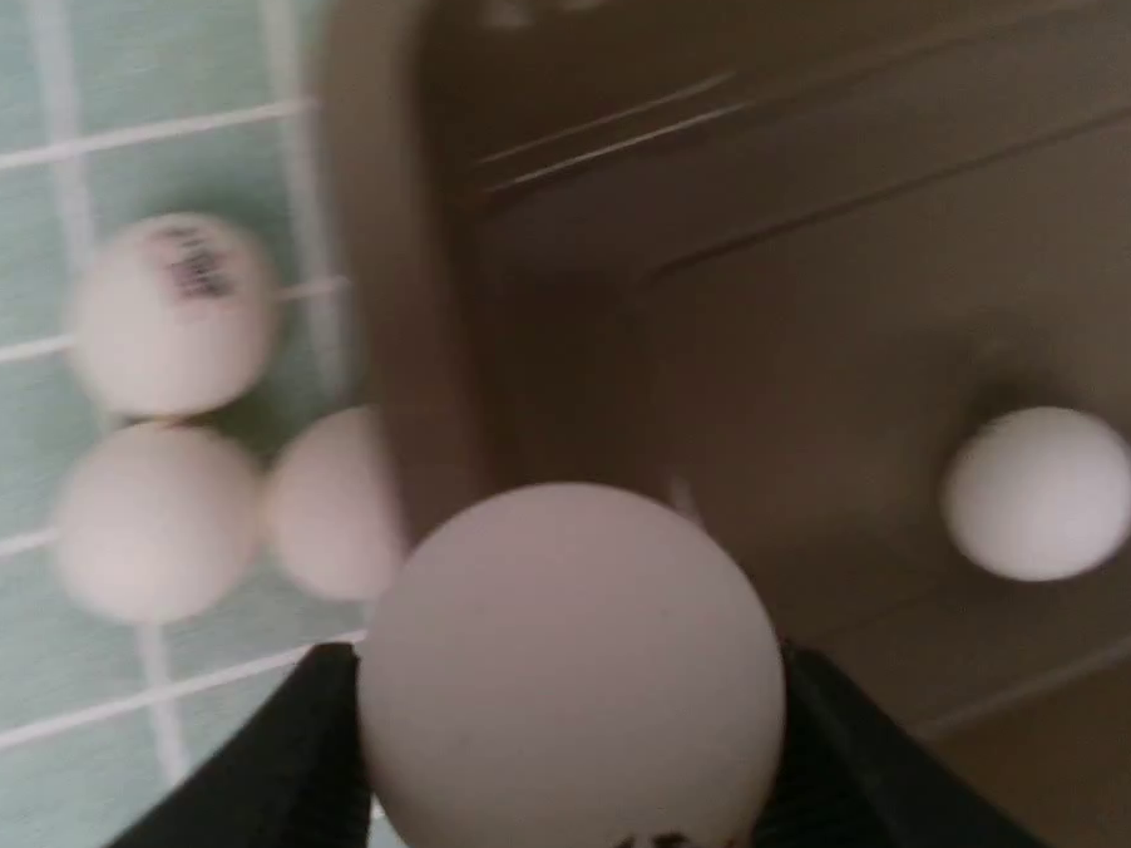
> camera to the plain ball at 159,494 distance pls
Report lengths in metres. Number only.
0.223
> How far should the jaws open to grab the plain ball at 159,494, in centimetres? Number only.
3.7
